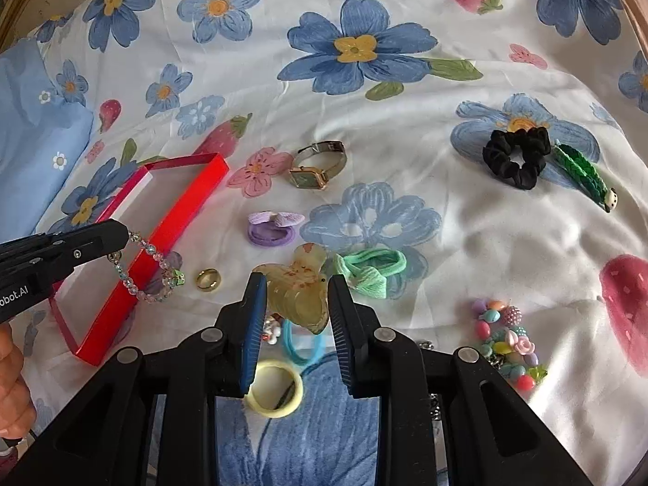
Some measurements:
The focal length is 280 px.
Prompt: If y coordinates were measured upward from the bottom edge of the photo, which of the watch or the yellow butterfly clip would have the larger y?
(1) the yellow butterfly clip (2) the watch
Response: (2) the watch

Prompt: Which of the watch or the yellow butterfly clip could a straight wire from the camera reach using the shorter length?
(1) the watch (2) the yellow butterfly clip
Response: (2) the yellow butterfly clip

